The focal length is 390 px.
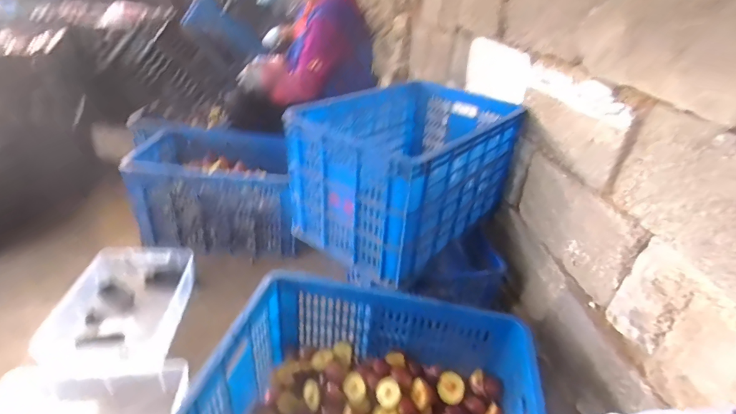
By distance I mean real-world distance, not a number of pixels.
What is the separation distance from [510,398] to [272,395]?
494 millimetres

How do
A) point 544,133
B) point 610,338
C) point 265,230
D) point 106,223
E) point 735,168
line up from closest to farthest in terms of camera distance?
point 735,168, point 610,338, point 544,133, point 265,230, point 106,223

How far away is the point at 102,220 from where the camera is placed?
1822 mm

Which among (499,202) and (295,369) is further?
(499,202)

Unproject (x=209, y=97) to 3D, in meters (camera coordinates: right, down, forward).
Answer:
(-0.699, -0.482, 1.746)

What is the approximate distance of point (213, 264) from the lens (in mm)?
1274

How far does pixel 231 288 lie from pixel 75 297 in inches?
15.51

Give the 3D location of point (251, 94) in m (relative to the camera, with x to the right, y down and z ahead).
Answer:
(-0.471, -0.454, 1.595)

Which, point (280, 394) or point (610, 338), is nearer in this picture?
point (610, 338)

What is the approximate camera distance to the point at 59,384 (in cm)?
88.0

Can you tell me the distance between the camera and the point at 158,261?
119.8 cm

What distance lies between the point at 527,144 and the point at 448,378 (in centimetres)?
60.9

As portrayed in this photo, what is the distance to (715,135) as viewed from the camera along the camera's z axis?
1.703ft

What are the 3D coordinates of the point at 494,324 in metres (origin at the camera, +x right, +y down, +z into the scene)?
(0.249, 0.230, 0.771)

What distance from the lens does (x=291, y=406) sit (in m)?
0.818

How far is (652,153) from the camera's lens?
0.620 metres

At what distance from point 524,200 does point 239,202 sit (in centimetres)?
85.3

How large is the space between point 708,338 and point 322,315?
2.183 feet

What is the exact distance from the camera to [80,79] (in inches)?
77.75

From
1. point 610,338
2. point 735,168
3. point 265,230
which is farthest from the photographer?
point 265,230

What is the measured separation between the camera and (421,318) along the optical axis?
0.817 meters

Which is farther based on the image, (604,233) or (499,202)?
(499,202)

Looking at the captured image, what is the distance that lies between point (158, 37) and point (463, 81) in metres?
1.287
